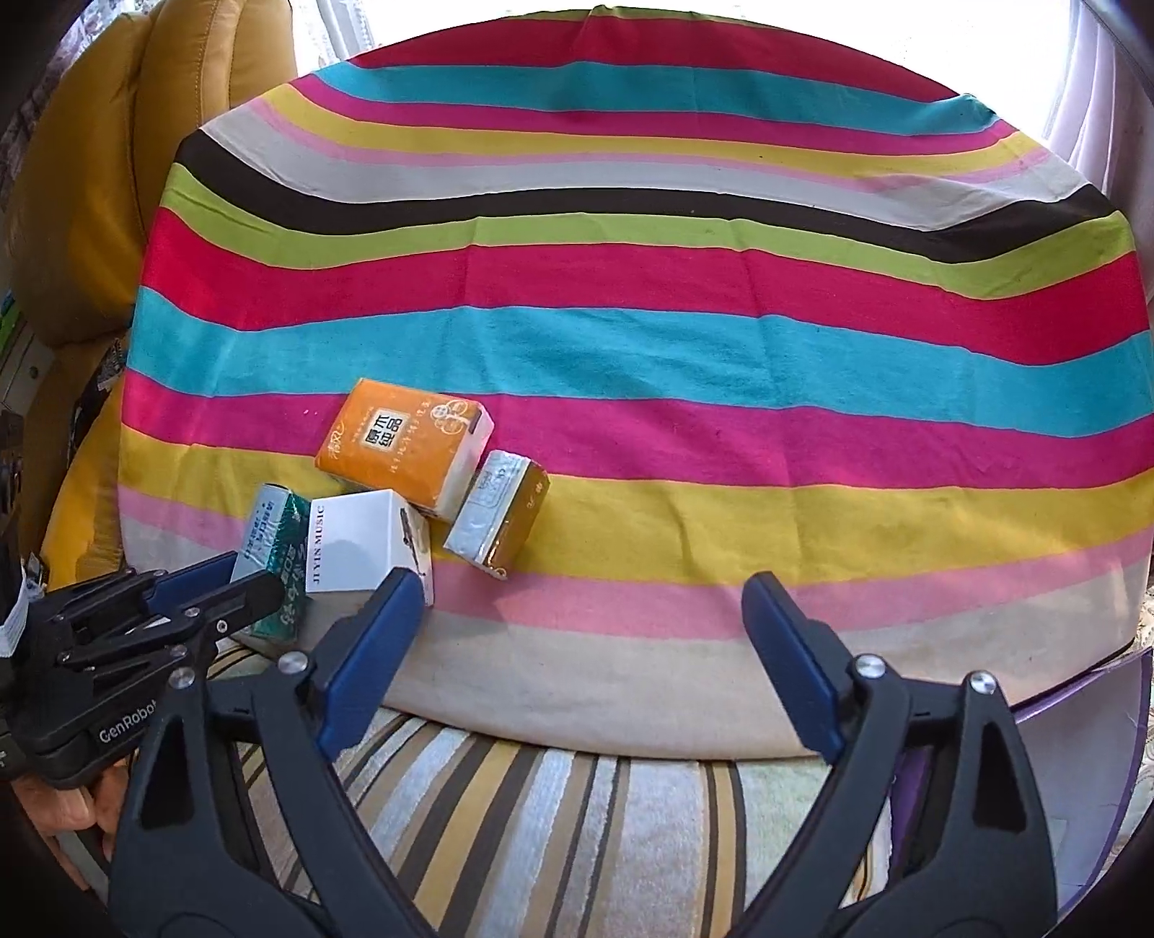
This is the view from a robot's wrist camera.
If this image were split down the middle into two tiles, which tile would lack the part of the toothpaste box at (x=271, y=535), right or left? Right
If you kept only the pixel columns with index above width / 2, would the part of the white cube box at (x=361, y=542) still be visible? No
